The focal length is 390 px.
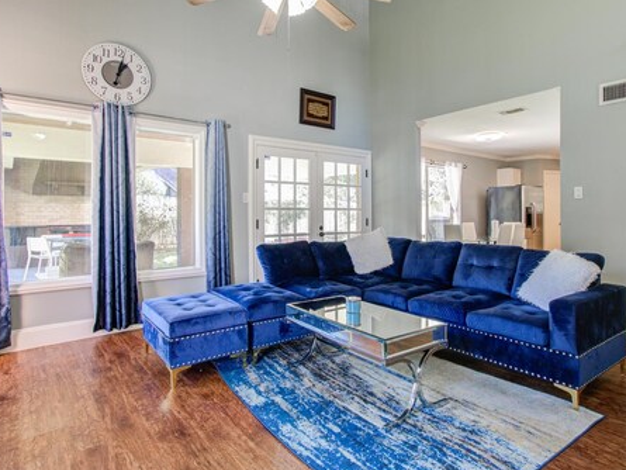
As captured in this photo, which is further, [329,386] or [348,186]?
[348,186]

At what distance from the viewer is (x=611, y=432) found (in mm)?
2010

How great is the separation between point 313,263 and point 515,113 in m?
3.37

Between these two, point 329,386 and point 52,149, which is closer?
point 329,386

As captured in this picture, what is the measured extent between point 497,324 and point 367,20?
5.06 meters

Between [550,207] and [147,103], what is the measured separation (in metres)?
8.61

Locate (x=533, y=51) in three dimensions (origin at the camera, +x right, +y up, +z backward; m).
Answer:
(2.32, 1.93, -3.88)

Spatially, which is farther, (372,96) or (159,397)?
(372,96)

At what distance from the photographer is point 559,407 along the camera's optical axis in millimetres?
2260

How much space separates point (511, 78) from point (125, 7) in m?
4.03

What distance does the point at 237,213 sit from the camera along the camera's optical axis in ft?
15.4

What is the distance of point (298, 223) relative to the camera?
5.21 metres

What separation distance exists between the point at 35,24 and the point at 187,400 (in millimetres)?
3397

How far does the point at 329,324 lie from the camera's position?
2602mm

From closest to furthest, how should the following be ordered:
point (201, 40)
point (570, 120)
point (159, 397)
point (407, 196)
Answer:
point (159, 397) < point (570, 120) < point (201, 40) < point (407, 196)

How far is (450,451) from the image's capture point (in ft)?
6.24

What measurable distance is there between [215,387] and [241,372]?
0.24m

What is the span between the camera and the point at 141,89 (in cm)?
400

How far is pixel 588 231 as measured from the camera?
360 centimetres

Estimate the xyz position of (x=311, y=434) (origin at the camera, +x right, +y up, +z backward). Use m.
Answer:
(0.00, -1.02, -2.10)

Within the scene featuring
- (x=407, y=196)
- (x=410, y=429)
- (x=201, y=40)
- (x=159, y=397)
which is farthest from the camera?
(x=407, y=196)

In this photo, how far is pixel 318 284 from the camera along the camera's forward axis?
3634 millimetres

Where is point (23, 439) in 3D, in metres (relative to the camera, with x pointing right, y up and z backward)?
(-1.49, -1.05, -2.21)
